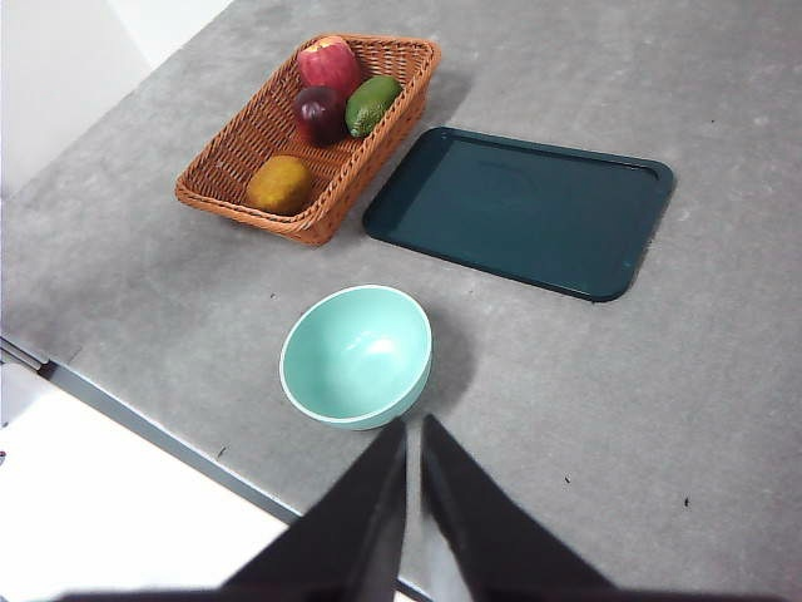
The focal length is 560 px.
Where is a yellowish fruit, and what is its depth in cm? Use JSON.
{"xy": [280, 183], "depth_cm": 57.4}
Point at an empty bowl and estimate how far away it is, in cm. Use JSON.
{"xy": [357, 356], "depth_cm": 48.3}
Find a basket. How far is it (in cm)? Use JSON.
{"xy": [238, 142], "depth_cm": 63.6}
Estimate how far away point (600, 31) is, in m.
0.672
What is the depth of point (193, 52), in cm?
89.6
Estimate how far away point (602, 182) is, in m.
0.532
